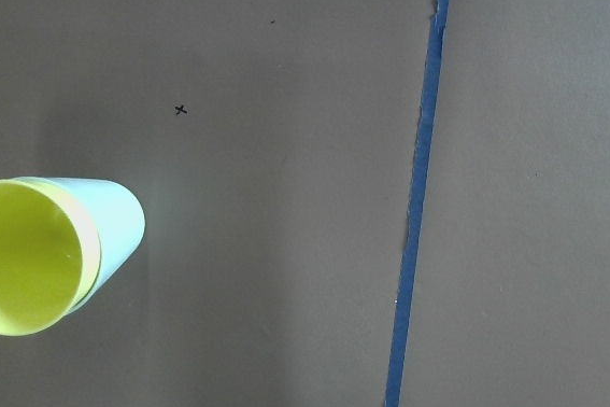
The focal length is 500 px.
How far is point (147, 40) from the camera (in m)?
0.33
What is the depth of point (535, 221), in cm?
33.9
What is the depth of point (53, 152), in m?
0.34
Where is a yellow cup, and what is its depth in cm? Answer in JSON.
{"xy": [46, 241], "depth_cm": 31.9}
